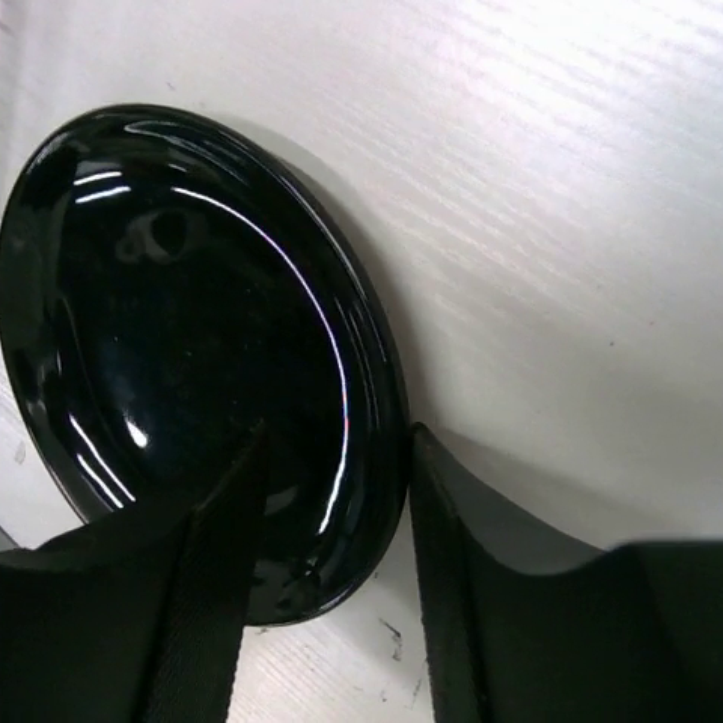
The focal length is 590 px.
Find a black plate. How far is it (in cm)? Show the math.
Position in the image: (184, 300)
Edge pixels: (79, 118), (325, 609)
Span in the image = √((325 − 79)² + (609 − 118)²) = 549 px
Physical span ≈ 14.8 cm
Distance from the camera = focal length × physical span / span in the image = 590 × 14.8 / 549 = 15.9 cm
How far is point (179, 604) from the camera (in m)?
0.076
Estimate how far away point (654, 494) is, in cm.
12.7
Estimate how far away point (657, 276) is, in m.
0.114
